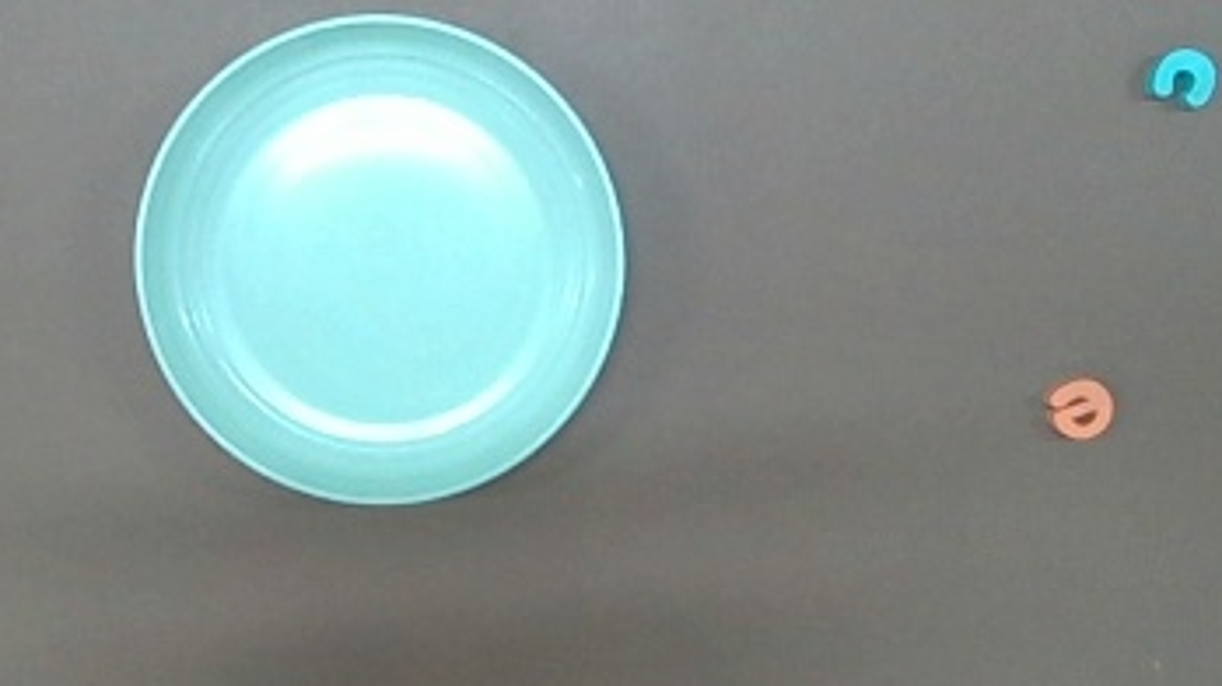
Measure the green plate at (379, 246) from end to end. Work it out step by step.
Actual size ≈ 19.7 cm
Edges: (379, 15), (379, 502)
Apparent size = 502 - 15 = 487 px
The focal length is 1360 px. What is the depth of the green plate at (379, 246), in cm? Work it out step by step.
Depth = focal length × actual size / apparent size = 1360 × 19.7 / 487 = 55.0 cm
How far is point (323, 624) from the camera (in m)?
0.591
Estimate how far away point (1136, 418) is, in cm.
57.1
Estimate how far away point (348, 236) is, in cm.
56.5
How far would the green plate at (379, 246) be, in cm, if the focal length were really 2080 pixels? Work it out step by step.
Depth = focal length × actual size / apparent size = 2080 × 19.7 / 487 = 84.1 cm
